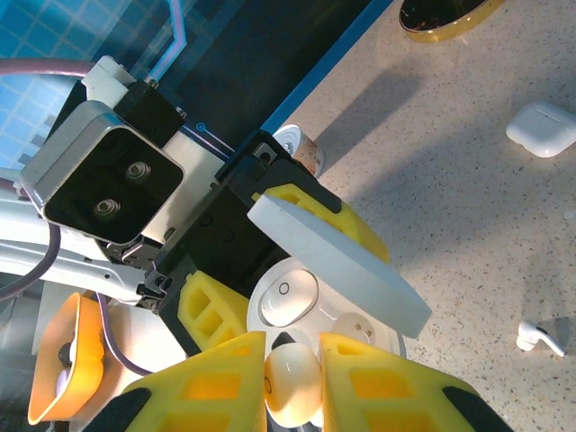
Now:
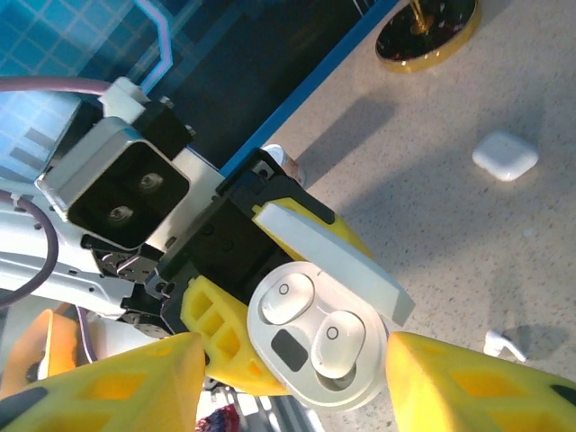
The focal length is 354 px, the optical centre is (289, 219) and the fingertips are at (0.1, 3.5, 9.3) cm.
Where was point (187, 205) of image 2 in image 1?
[185, 193]
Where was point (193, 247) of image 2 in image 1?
[191, 240]
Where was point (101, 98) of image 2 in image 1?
[83, 80]
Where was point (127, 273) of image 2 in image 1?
[132, 260]
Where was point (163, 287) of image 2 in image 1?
[162, 282]
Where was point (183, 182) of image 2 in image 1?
[175, 170]
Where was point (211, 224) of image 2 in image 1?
[210, 214]
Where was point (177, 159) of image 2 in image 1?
[168, 145]
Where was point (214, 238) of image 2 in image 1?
[214, 229]
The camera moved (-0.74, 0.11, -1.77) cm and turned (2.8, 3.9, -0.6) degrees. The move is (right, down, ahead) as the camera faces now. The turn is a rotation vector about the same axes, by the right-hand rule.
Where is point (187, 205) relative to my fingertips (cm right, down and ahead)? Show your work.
In image 1: (185, 193)
Lens distortion: small
Corrected for the turn = (185, 193) rotated by (-2.8, -3.9, 0.6) degrees = (159, 209)
Parallax in x = 159 - 187 = -28 px
Pixels from centre = 159 - 289 = -130 px
Depth = (focal length * move right - pixels from centre * move ahead) / parallax = (354 * (-0.74) - (-130) * (-1.77)) / (-28) = (-261.96 - 230.1) / (-28) = -492.06 / (-28) = 17.6 cm
Right of the camera = (x - centre x) * depth / focal length = (187 - 289) * 17.6 / 354 = -5.1 cm
Down from the camera = (y - centre y) * depth / focal length = (205 - 219) * 17.6 / 354 = -0.7 cm
From the fingertips = (right, down, depth) - fingertips = (-5.1, -0.7, 17.6) - (0.1, 3.5, 9.3) = (-5.2, -4.2, 8.3) cm
Between the fingers? no
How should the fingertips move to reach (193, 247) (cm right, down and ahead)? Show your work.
In image 1: (191, 240)
Lens distortion: small
Corrected for the turn = (191, 240) rotated by (-2.8, -3.9, 0.6) degrees = (164, 257)
Parallax in x = 164 - 193 = -29 px
Pixels from centre = 164 - 289 = -125 px
Depth = (focal length * move right - pixels from centre * move ahead) / parallax = (354 * (-0.74) - (-125) * (-1.77)) / (-29) = (-261.96 - 221.25) / (-29) = -483.21 / (-29) = 16.7 cm
Right of the camera = (x - centre x) * depth / focal length = (193 - 289) * 16.7 / 354 = -4.5 cm
Down from the camera = (y - centre y) * depth / focal length = (247 - 219) * 16.7 / 354 = 1.3 cm
From the fingertips = (right, down, depth) - fingertips = (-4.5, 1.3, 16.7) - (0.1, 3.5, 9.3) = (-4.6, -2.2, 7.4) cm
Between the fingers? no
